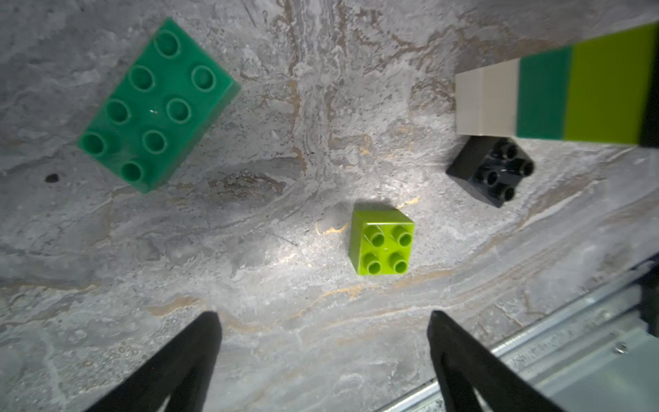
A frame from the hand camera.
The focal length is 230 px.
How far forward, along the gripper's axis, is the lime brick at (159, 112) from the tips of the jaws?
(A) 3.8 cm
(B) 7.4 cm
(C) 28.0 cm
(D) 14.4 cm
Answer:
A
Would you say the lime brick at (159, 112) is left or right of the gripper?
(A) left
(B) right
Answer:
A
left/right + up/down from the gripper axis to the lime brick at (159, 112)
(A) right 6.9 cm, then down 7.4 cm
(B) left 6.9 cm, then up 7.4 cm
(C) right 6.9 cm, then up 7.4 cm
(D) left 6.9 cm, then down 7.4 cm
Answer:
B
